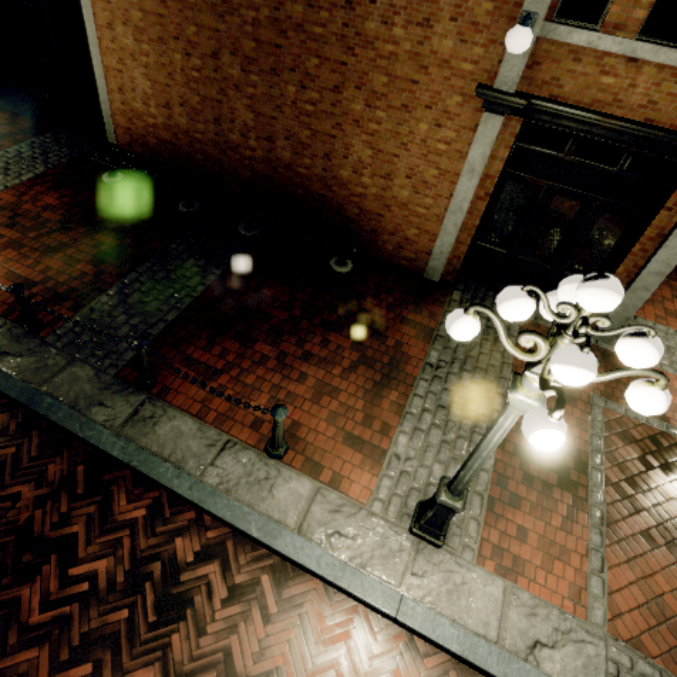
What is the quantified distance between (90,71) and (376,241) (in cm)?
1230

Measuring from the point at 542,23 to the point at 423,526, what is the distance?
20.4 feet

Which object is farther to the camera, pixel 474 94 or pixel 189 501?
pixel 474 94

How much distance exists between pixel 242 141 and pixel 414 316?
4.60 m

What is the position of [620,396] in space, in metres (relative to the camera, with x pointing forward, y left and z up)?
(7.39, -4.30, -0.85)

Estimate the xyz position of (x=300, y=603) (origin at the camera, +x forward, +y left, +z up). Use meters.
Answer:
(4.85, 0.40, -2.68)

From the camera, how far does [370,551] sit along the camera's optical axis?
17.0 feet

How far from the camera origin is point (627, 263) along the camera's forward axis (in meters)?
7.27

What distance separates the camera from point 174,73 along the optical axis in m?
7.90

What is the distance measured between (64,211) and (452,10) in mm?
7532

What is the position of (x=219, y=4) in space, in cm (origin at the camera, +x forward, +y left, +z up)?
(682, 192, 538)

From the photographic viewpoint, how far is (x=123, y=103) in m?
8.77

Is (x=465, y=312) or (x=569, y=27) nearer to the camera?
(x=465, y=312)

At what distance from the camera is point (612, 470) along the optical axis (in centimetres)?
644

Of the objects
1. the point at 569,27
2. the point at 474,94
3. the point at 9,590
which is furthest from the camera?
the point at 474,94

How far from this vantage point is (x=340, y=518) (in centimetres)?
534

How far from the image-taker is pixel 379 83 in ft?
22.1

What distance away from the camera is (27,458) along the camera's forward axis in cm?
529

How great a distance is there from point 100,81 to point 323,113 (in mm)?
5889

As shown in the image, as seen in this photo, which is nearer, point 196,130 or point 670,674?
point 670,674

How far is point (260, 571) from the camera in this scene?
196 inches

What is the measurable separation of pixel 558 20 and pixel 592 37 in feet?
1.66

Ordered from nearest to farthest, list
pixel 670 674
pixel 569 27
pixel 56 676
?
pixel 56 676
pixel 670 674
pixel 569 27
